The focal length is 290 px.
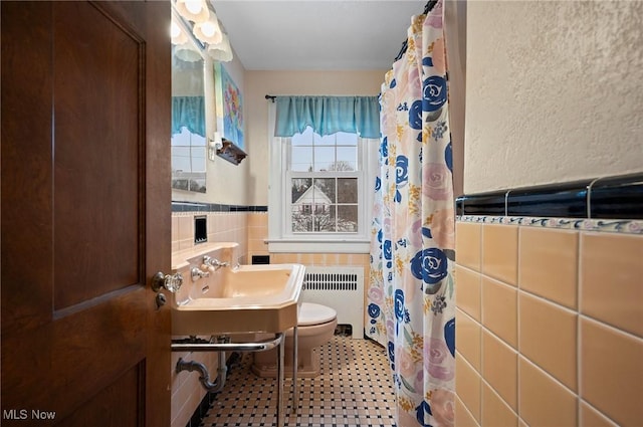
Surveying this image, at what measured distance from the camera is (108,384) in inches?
24.1

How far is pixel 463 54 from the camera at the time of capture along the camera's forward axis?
113cm

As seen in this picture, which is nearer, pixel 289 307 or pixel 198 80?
pixel 289 307

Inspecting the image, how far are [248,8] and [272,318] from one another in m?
1.84

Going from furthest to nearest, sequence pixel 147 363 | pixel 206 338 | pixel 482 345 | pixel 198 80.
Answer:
pixel 198 80
pixel 206 338
pixel 147 363
pixel 482 345

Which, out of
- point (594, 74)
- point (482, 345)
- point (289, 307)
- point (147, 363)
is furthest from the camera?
point (289, 307)

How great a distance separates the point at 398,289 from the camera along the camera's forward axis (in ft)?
5.13

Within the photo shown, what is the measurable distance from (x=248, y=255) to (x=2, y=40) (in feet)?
7.14

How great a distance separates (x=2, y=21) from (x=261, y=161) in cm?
214

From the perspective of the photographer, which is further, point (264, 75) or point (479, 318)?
point (264, 75)

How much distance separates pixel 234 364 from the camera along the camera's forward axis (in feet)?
6.61

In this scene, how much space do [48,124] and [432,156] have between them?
1155 mm

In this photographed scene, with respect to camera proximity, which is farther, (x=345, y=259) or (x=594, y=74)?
(x=345, y=259)

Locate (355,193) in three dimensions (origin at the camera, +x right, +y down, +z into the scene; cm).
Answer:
(30, -18, 261)

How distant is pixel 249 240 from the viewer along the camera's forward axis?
2.53m

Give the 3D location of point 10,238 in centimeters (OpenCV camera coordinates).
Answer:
(-45, 4, 43)

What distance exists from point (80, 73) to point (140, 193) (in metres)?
0.27

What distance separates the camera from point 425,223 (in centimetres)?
120

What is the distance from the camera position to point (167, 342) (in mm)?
852

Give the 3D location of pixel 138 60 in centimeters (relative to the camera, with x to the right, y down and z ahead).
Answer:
(-45, -37, 72)

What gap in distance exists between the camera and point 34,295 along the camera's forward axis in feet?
1.51

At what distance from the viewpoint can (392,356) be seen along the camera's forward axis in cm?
185

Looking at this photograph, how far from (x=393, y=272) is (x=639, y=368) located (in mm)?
1446
